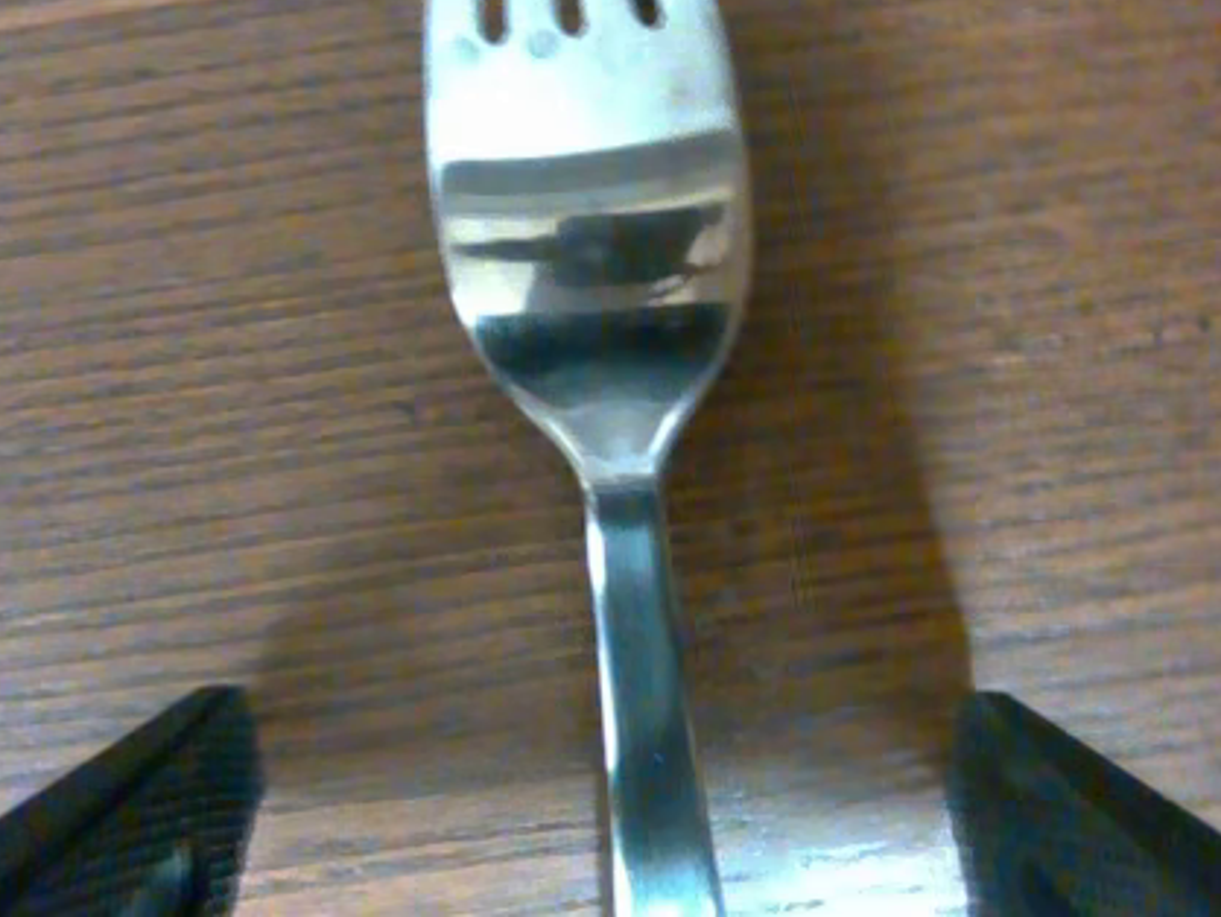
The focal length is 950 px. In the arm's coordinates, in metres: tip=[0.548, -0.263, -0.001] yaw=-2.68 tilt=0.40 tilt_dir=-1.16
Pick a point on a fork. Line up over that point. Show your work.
Fork: at (585, 132)
Spot straight below the gripper: (591, 735)
Offset right in the image ≈ -0.001 m
Offset up in the image ≈ 0.056 m
Image right, in the arm's axes = (cos(yaw), sin(yaw)) = (cos(-2.68), sin(-2.68)) = (-0.895, -0.445)
Image up, in the arm's axes = (-sin(yaw), cos(yaw)) = (0.445, -0.895)
Move = offset right * image right + offset up * image up = -0.001 * (-0.895, -0.445) + 0.056 * (0.445, -0.895) = (0.026, -0.050) m
Target = tip + move = (0.548, -0.263) + (0.026, -0.050) = (0.574, -0.313) m
Distance to move = sqrt(0.026^2 + (-0.050)^2) = 0.056 m
Lined up before moving (within 0.02 m)? 0.056 >= 0.02, so no
